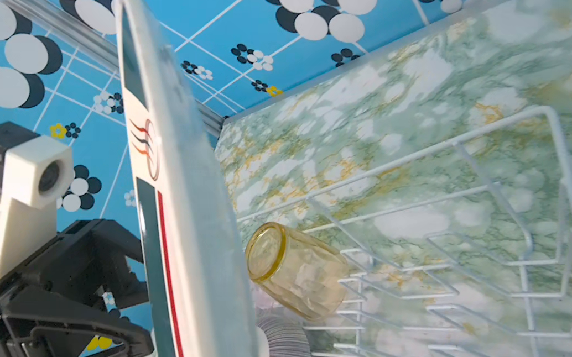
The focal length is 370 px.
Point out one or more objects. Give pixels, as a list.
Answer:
- plate (178, 203)

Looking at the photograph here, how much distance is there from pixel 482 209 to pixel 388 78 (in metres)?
0.234

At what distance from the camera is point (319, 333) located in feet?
1.439

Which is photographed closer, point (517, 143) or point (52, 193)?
point (52, 193)

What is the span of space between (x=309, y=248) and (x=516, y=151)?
0.679ft

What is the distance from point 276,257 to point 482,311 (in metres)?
0.178

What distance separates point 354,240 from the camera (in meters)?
0.449

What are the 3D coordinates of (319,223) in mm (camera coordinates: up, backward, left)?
(-58, -515, -44)

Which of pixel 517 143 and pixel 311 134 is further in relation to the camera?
pixel 311 134

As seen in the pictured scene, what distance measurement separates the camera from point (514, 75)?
40.0 cm

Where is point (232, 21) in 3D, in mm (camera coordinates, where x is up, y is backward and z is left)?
(262, -652, 97)

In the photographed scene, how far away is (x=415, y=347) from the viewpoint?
355 millimetres

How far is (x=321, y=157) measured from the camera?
571mm

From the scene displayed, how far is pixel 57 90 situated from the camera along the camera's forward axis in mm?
742

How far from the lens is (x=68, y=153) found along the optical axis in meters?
0.210

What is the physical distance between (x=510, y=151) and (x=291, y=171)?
1.032ft

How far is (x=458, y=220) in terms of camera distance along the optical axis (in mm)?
378

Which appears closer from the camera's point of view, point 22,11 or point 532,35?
point 532,35
